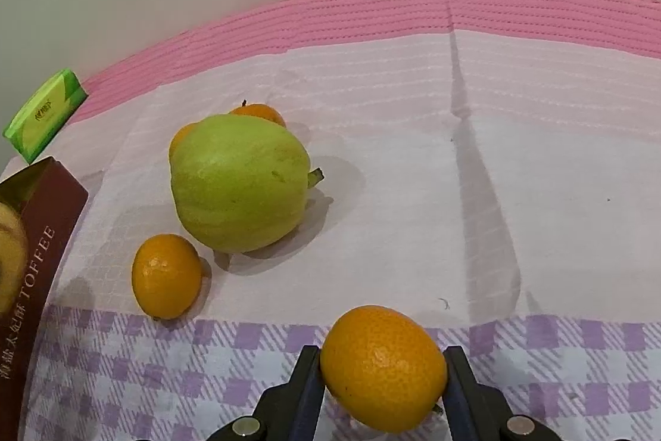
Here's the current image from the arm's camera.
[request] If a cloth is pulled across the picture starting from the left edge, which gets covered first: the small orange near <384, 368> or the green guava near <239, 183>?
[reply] the green guava
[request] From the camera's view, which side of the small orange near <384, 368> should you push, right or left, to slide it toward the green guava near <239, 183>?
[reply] right
